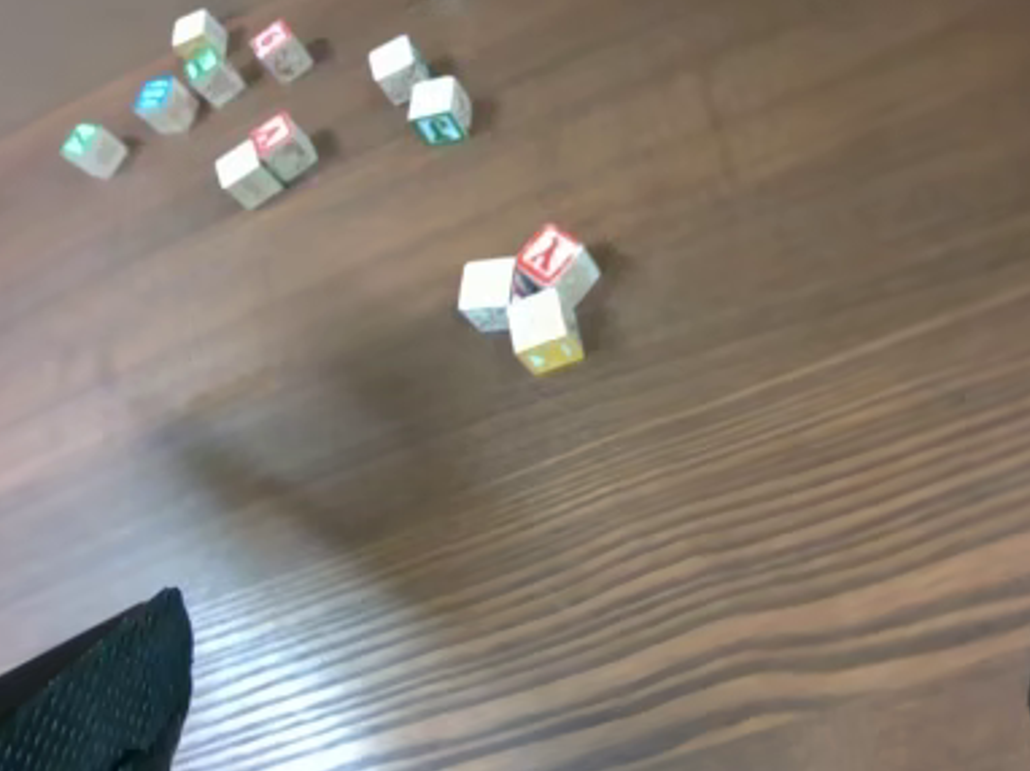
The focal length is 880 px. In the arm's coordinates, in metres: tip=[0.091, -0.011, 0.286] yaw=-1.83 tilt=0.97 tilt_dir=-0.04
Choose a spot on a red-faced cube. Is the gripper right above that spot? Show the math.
Red-faced cube: at (556, 265)
Spot straight below the gripper: (839, 764)
Error right in the picture ≈ -0.118 m
Error up in the picture ≈ 0.238 m
Picture right, in the arm's axes = (cos(yaw), sin(yaw)) = (cos(-1.83), sin(-1.83)) = (-0.256, -0.967)
Picture up, in the arm's axes = (-sin(yaw), cos(yaw)) = (0.967, -0.256)
Move = error right * picture right + error up * picture up = -0.118 * (-0.256, -0.967) + 0.238 * (0.967, -0.256) = (0.260, 0.053) m
Target = tip + move = (0.091, -0.011) + (0.260, 0.053) = (0.351, 0.042) m
Distance to move = sqrt(0.260^2 + 0.053^2) = 0.265 m
Lined up (within 0.02 m)? 0.265 >= 0.02, so no
